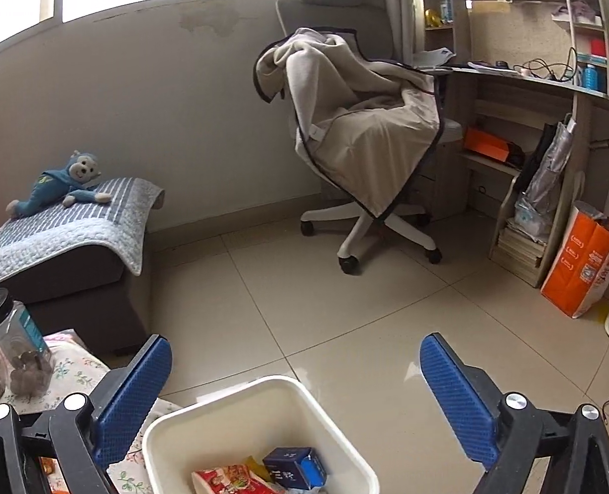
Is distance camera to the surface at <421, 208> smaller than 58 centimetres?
No.
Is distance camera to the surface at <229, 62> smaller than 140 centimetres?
Yes.
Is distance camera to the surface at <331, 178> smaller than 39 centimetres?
No.
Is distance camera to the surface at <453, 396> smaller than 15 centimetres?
Yes.
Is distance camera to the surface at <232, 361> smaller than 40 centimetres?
No.
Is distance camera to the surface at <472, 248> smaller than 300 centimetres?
Yes.
